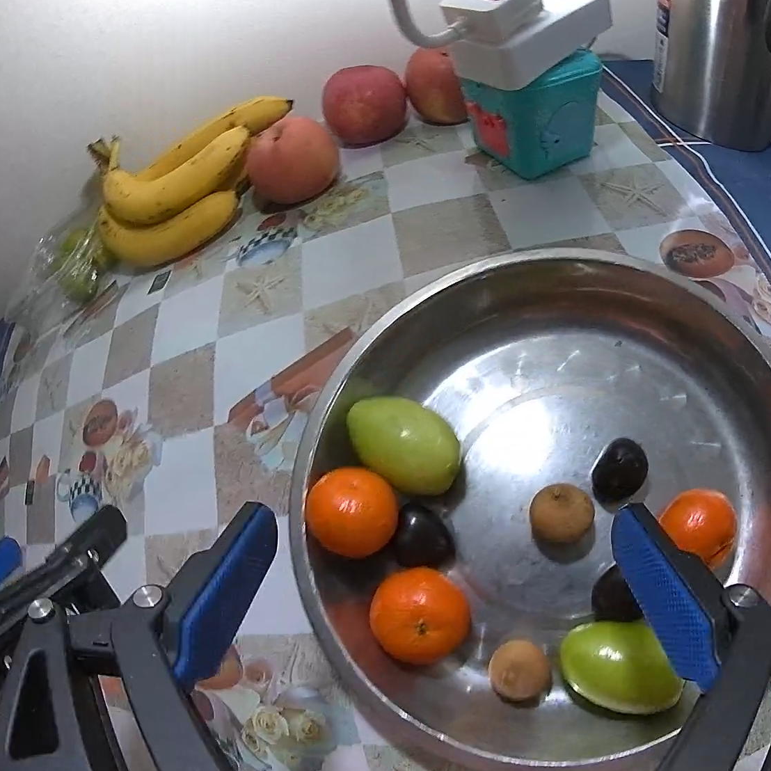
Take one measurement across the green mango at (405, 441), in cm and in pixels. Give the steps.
True size ~ 5.6 cm
Endpoints: (353, 403), (455, 479)
Apparent size = sqrt((455 - 353)**2 + (479 - 403)**2) = 127 px
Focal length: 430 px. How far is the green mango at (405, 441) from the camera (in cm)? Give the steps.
Distance = focal length * true size / apparent size = 430 * 5.6 / 127 = 19.0 cm
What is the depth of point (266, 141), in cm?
27.0
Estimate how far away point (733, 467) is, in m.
0.17
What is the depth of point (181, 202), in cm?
28.3
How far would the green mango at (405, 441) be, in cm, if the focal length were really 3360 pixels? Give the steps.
Distance = focal length * true size / apparent size = 3360 * 5.6 / 127 = 148.2 cm
